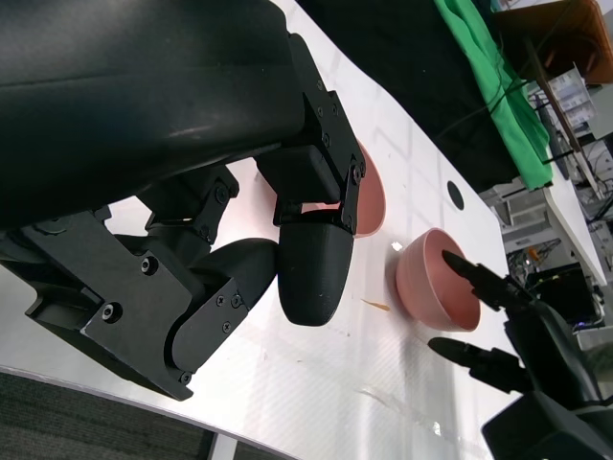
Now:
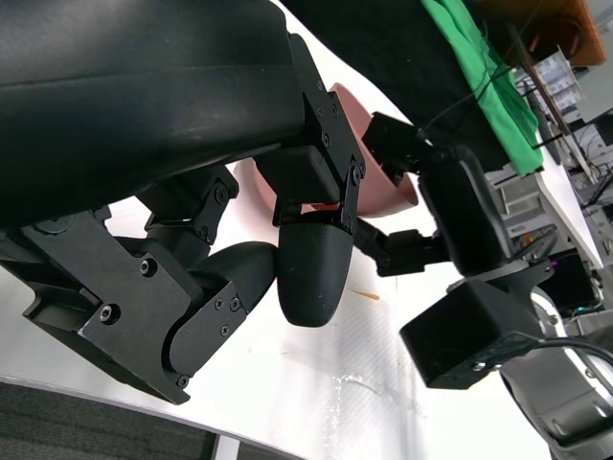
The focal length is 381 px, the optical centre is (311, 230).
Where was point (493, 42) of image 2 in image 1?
[509, 56]
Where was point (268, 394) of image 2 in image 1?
[282, 401]
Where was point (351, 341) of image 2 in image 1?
[362, 351]
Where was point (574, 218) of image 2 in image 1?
[579, 233]
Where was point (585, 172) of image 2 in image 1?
[592, 188]
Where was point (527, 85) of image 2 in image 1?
[539, 99]
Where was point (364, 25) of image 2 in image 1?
[382, 33]
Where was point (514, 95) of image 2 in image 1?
[527, 109]
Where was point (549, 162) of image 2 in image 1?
[558, 177]
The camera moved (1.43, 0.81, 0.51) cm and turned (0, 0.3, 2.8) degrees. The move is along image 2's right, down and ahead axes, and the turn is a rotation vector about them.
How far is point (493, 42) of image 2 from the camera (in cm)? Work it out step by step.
Same point in image 1: (509, 56)
Lens distortion: small
Corrected for the turn = (509, 56) rotated by (0, -0.3, -2.8) degrees = (498, 47)
Parallax in x = 498 - 493 = 5 px, too small to triangulate
Depth by eye ≈ 103.2 cm
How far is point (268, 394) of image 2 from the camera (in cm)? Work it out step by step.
Same point in image 1: (282, 401)
Lens distortion: small
Corrected for the turn = (282, 401) rotated by (0, -0.3, -2.8) degrees = (288, 402)
Parallax in x = 288 - 268 = 20 px
Pixels from centre = 288 - 311 = -23 px
Depth = (focal length * move right - pixels from centre * move ahead) / parallax = (381 * 1.43 - (-23) * 0.51) / 20 = (544.83 - (-11.73)) / 20 = 556.56 / 20 = 27.8 cm
